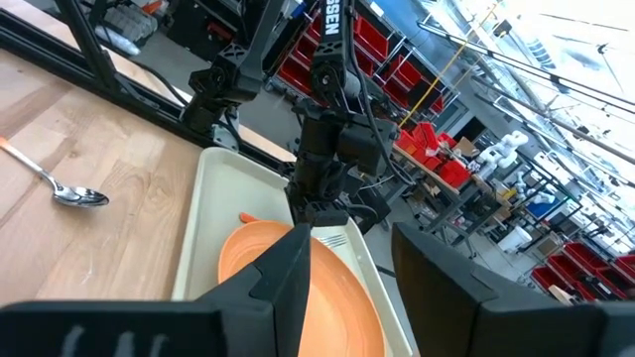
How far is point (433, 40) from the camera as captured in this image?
4.71 metres

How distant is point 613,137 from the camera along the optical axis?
13.433 feet

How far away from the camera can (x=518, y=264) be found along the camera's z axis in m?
4.46

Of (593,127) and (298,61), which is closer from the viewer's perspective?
(298,61)

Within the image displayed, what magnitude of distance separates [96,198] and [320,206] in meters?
0.25

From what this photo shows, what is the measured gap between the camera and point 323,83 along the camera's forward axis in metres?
0.41

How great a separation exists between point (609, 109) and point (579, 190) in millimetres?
1132

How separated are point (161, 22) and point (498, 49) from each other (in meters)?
4.29

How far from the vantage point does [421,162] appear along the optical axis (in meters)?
2.64

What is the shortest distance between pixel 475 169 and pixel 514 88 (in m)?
2.64

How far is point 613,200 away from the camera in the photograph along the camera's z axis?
4188mm

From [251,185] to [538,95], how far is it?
17.508 feet

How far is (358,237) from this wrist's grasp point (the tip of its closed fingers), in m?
0.52

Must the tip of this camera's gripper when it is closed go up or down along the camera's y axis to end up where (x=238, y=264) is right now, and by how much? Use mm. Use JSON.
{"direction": "down", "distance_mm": 79}

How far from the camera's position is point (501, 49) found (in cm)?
444.7

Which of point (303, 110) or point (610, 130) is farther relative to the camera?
point (610, 130)

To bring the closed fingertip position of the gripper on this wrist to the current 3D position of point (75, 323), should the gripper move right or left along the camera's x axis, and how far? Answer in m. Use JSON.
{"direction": "left", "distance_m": 0.038}

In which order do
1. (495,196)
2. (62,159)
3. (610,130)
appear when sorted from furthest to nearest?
(610,130), (495,196), (62,159)

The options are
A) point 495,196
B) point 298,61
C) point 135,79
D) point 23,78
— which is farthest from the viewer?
point 298,61

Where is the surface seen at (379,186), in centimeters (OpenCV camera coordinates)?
(64.5, 6.8, 338.9)

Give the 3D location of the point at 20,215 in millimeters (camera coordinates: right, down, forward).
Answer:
(-255, 30, 270)

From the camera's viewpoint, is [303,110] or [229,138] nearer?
[303,110]

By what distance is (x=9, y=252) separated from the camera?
24.6 centimetres

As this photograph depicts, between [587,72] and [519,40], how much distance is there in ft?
3.05

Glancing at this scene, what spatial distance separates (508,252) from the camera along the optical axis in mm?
4566

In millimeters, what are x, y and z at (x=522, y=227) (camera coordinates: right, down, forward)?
(2949, 682, 4588)

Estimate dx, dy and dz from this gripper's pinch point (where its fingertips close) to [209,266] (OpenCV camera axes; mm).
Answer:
(-133, 78, 250)
